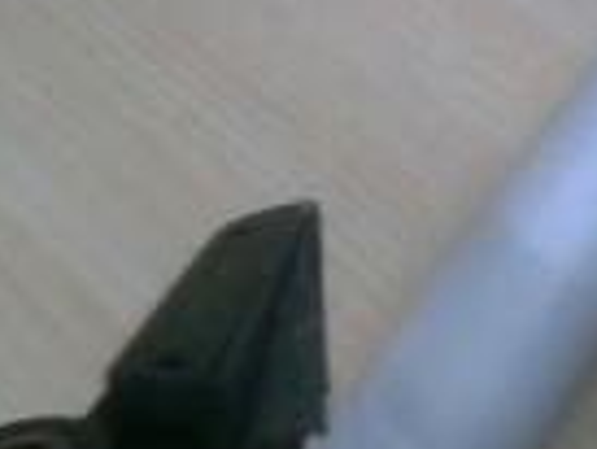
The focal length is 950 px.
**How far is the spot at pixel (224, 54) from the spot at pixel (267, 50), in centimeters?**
about 0.8 cm

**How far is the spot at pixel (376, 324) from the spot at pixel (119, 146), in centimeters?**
about 5.5 cm

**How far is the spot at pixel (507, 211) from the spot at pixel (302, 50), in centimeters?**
about 4.8 cm

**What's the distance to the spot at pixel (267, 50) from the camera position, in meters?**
about 0.164 m

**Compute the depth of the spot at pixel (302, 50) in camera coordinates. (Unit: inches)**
about 6.4 in

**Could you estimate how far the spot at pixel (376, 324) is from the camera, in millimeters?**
about 146 mm

